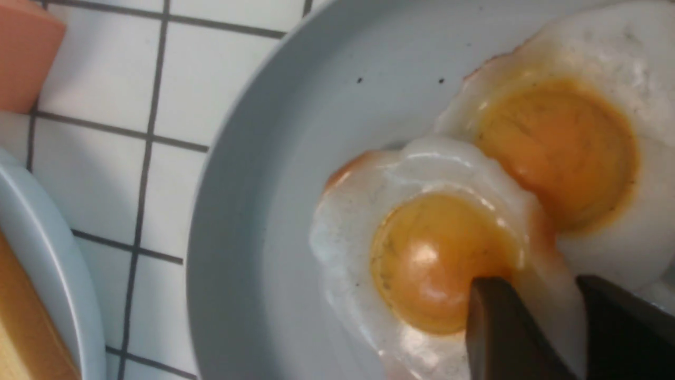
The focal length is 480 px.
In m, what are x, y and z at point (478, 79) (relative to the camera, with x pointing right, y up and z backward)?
(0.035, 0.032, -0.129)

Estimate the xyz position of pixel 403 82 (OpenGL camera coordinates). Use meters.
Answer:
(0.016, 0.034, -0.140)

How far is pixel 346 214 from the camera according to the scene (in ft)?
0.409

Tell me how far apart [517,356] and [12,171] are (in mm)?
168

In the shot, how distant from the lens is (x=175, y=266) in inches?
6.70

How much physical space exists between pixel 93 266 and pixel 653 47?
18.9cm

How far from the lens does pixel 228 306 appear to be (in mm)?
156

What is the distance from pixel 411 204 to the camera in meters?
0.119

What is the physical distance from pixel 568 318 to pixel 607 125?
4.9cm

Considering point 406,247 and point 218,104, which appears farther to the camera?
point 218,104

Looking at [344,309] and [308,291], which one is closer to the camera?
[344,309]

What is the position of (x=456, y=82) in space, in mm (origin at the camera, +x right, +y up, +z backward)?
(30, 33, -134)

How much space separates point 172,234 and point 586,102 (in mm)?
136

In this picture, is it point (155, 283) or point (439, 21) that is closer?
point (439, 21)

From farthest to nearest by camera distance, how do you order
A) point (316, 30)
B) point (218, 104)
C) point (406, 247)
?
point (218, 104) → point (316, 30) → point (406, 247)

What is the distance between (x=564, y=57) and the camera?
0.401ft

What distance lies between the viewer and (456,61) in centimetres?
13.4

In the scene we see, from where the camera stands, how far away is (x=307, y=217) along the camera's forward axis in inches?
6.06

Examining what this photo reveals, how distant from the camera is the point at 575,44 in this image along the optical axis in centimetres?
12.1

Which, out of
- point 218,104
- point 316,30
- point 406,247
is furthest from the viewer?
point 218,104

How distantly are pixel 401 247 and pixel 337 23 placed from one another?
68 millimetres

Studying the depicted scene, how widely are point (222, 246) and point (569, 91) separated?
0.362 feet

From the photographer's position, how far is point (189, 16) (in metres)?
0.158
